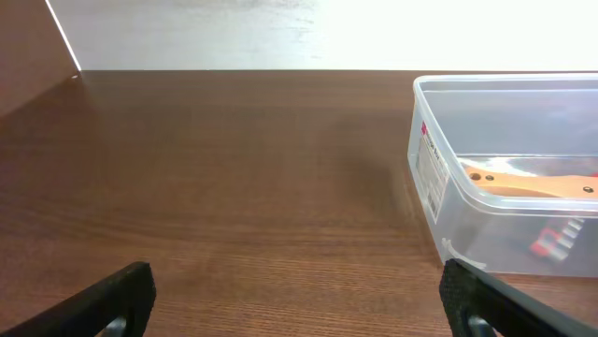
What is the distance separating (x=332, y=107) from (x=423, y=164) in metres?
0.222

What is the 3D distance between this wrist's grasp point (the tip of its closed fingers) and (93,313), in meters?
0.053

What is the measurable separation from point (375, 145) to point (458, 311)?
1.057ft

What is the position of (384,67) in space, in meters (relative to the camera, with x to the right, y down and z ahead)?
(0.162, -0.194, 0.581)

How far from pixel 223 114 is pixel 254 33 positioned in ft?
0.637

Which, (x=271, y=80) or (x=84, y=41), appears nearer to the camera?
(x=271, y=80)

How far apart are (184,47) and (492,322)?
652mm

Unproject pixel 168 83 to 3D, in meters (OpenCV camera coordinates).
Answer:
(-0.251, -0.162, 0.575)

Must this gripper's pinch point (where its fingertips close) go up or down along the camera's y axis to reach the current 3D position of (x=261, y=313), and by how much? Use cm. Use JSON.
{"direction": "down", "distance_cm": 7.8}

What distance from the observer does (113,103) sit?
0.522 meters

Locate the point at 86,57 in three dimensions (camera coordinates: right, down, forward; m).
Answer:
(-0.450, -0.235, 0.631)

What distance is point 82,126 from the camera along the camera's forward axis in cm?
46.5

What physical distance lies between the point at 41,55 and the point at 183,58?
25.5cm

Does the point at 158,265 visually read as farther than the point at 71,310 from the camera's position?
Yes

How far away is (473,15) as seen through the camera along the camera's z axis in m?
0.506

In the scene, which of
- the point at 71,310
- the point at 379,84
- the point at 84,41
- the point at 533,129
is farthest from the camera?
the point at 84,41

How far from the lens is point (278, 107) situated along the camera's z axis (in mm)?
487

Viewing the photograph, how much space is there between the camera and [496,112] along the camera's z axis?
33.1 cm

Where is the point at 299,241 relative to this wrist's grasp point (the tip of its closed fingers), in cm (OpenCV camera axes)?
(0.0, 3.4, 19.0)

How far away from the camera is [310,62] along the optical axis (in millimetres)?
589

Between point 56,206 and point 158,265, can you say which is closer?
point 158,265

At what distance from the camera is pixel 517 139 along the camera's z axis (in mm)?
352

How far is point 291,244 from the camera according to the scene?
0.928 ft

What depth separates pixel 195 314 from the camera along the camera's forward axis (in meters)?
0.236

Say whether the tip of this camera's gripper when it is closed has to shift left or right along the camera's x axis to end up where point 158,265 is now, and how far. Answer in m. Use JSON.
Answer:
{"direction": "left", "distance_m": 0.127}

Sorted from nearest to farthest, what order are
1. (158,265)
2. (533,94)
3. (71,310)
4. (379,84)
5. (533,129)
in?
(71,310)
(158,265)
(533,94)
(533,129)
(379,84)

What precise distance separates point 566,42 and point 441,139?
48.6cm
